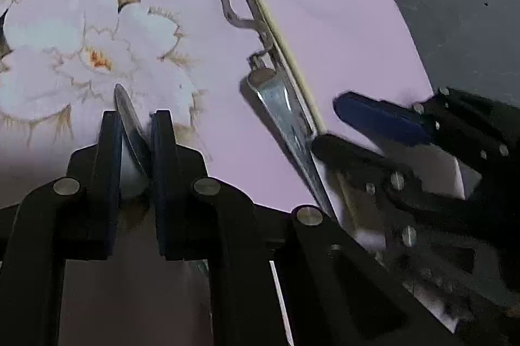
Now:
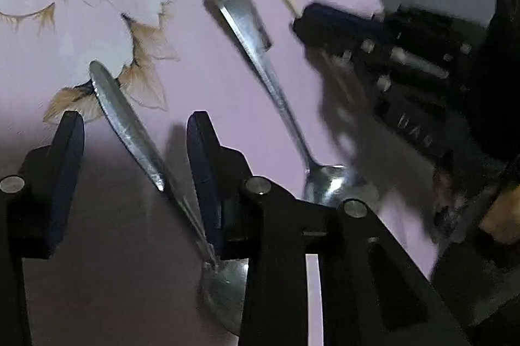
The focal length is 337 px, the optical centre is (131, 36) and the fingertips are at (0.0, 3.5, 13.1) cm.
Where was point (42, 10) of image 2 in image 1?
[57, 113]
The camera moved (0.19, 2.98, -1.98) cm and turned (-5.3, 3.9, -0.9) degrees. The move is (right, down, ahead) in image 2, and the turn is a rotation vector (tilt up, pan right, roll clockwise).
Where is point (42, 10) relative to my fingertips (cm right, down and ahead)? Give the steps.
Same point in image 1: (57, 113)
Lens distortion: small
Corrected for the turn = (57, 113) rotated by (5.3, -3.9, 0.9) degrees = (33, 80)
Disparity in y = 80 - 10 = 70 px
Pixels from centre = 80 - 36 = 44 px
Depth = (focal length · move down - pixels from centre · move ahead) / disparity = (337 · 2.98 - 44 · (-1.98)) / 70 = (1004.26 - (-87.12)) / 70 = 1091.38 / 70 = 15.6 cm
Right of the camera = (x - centre x) · depth / focal length = (42 - 131) · 15.6 / 337 = -4.1 cm
Down from the camera = (y - centre y) · depth / focal length = (10 - 36) · 15.6 / 337 = -1.2 cm
From the fingertips = (right, down, depth) - fingertips = (-4.1, -1.2, 15.6) - (0.0, 3.5, 13.1) = (-4.1, -4.7, 2.5) cm
Is that point where the fingertips would close? no
